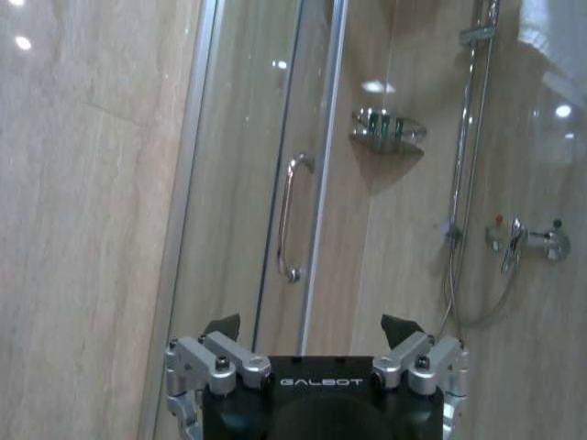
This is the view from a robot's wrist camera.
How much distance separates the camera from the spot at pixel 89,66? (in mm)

660

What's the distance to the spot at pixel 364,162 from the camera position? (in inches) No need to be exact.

53

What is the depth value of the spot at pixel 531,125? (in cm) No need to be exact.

95

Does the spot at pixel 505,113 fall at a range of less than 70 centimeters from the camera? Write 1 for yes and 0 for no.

0

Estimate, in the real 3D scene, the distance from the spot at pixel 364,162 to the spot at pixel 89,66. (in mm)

1023

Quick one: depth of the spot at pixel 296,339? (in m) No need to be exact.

0.48

